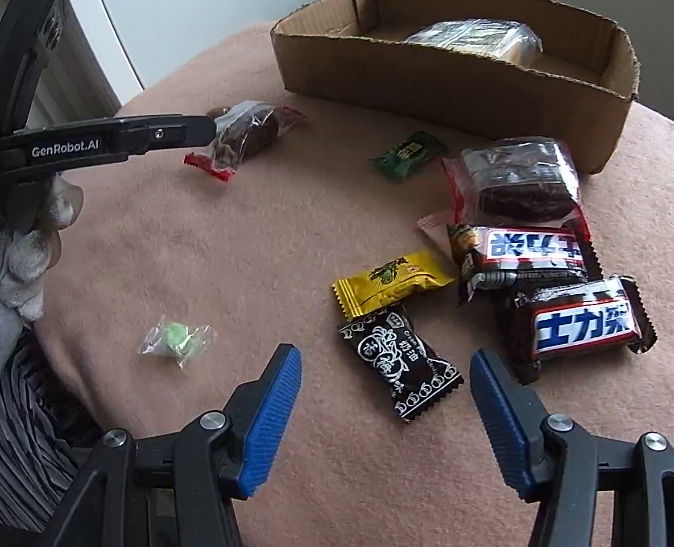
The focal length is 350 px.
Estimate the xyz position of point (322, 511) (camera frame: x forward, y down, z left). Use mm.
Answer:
(114, 93, 9)

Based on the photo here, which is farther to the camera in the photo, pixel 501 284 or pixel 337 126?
pixel 337 126

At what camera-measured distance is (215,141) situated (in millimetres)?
219

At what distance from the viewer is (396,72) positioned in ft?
0.622

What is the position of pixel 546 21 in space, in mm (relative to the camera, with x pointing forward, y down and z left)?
(211, -229, -179)

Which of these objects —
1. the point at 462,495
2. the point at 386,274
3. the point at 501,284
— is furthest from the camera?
the point at 386,274

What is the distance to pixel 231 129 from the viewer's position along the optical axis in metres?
0.216

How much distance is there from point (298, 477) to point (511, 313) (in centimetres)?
10.9

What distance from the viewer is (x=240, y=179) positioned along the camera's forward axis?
22.1cm

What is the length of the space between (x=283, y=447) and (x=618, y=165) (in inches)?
10.14

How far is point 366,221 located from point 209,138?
10.9cm

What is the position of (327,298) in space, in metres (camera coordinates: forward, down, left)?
(0.163, 0.012, 0.005)

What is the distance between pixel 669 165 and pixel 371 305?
24.8 centimetres

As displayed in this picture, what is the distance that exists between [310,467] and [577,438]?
0.328 ft

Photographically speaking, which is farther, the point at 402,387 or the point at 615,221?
the point at 615,221

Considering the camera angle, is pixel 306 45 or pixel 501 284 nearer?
pixel 501 284

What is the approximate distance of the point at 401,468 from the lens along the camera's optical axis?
0.118 metres

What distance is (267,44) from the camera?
359mm

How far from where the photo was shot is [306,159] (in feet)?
0.716

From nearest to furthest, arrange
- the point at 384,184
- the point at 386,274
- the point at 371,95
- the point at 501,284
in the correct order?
the point at 501,284, the point at 386,274, the point at 384,184, the point at 371,95

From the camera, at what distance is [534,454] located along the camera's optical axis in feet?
0.200

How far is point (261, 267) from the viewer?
0.180 m

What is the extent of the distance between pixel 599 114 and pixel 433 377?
159mm
